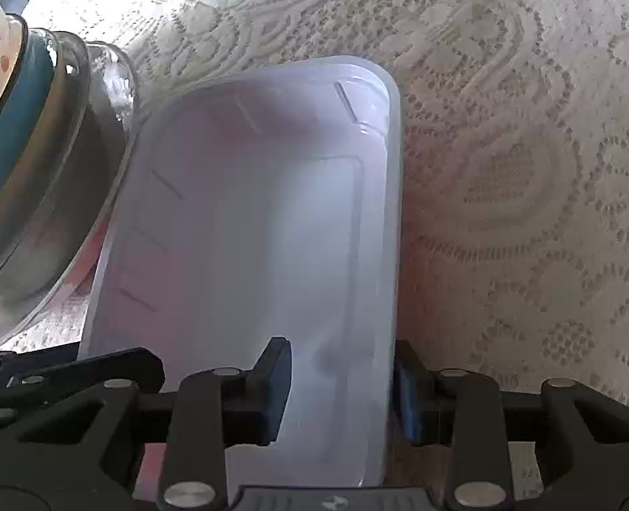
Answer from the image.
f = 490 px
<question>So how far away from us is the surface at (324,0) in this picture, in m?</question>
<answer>I'd estimate 0.255 meters.</answer>
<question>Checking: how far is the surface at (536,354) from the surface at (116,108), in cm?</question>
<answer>roughly 20.2 centimeters</answer>
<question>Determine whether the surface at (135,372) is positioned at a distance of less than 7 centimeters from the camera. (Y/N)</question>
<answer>N.</answer>
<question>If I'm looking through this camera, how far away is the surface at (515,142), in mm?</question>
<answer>The camera is 186 millimeters from the surface at (515,142).</answer>
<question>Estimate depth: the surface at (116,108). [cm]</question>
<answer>The depth is 20.6 centimeters.</answer>
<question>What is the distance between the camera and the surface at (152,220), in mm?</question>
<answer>184 millimeters, roughly.</answer>
